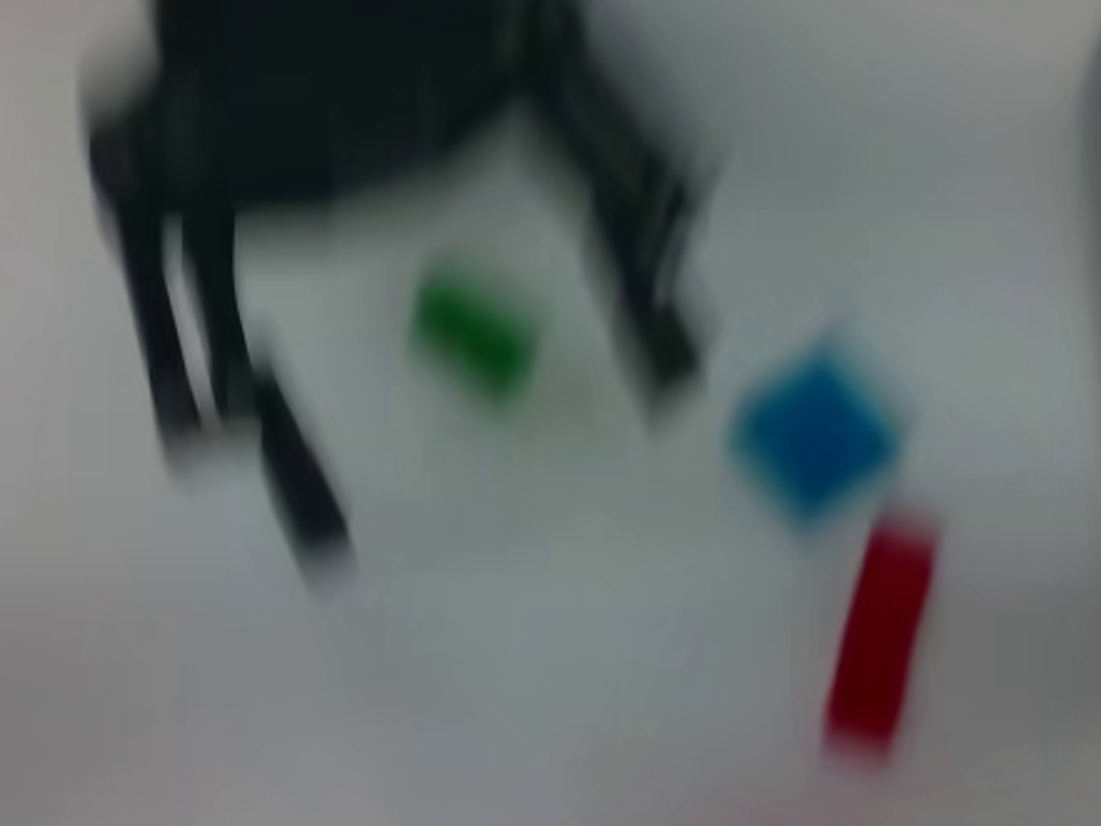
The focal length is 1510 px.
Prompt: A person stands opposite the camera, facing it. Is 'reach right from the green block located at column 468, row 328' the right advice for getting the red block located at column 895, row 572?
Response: no

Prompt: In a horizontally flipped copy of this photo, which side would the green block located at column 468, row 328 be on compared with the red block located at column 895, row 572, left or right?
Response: right

